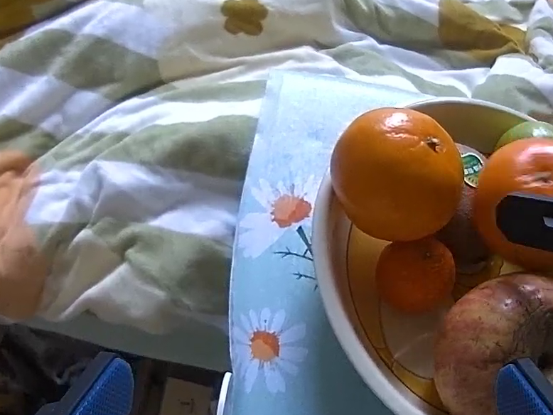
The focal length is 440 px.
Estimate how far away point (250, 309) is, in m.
0.198
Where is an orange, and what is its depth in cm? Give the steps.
Position in the image: (396, 165)
Edges: (330, 174), (463, 174)
Span in pixels = 463 - 330 = 133 px
Actual span ≈ 5.4 cm
Depth = focal length · actual span / span in pixels = 440 · 5.4 / 133 = 17.9 cm
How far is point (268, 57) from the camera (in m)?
0.557
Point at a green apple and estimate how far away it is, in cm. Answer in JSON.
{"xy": [530, 124], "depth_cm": 22.1}
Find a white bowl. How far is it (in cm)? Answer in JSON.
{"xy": [388, 345], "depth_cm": 19.3}
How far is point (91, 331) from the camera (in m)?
0.434
